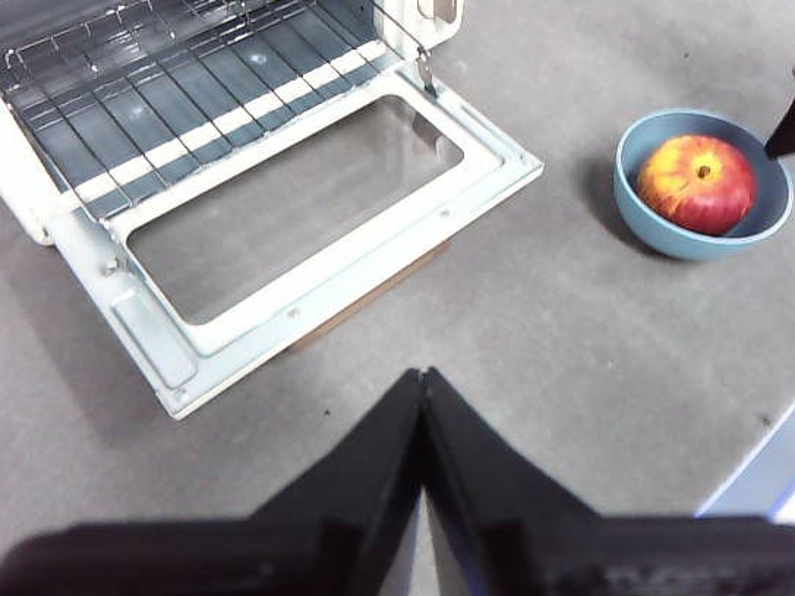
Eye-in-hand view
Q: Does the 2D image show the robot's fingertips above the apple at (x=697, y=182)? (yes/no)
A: No
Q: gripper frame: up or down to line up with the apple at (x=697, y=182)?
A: Down
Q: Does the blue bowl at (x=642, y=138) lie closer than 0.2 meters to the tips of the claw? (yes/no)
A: No
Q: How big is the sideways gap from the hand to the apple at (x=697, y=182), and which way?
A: 18.7 centimeters to the right
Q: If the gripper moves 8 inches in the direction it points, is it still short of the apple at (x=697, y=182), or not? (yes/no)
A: Yes
